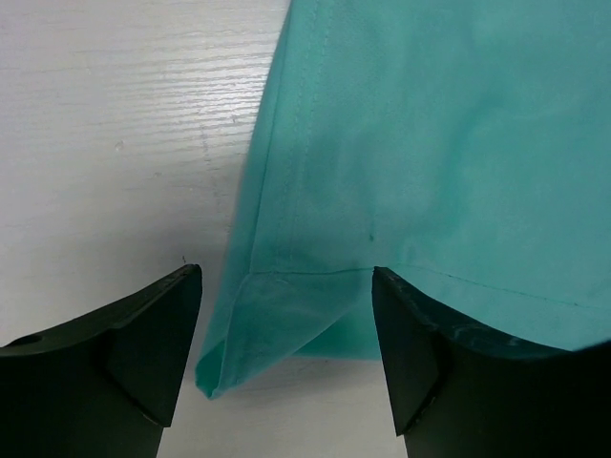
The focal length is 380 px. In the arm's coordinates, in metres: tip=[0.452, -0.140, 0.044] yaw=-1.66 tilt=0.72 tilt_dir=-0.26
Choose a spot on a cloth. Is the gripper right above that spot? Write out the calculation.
Cloth: pixel (431, 145)
Where the gripper would land: (278, 258)
Offset right in the picture ≈ 0.071 m
Offset up in the picture ≈ 0.052 m
Picture right, in the arm's axes = (cos(yaw), sin(yaw)) = (cos(-1.66), sin(-1.66)) = (-0.089, -0.996)
Picture up, in the arm's axes = (-sin(yaw), cos(yaw)) = (0.996, -0.089)
Move = offset right × picture right + offset up × picture up = 0.071 × (-0.089, -0.996) + 0.052 × (0.996, -0.089) = (0.045, -0.075) m
Target = tip + move = (0.452, -0.140) + (0.045, -0.075) = (0.497, -0.215) m
Distance to move = √(0.045² + (-0.075)²) = 0.087 m
Lined up (within 0.02 m)? 0.087 ≥ 0.02, so no
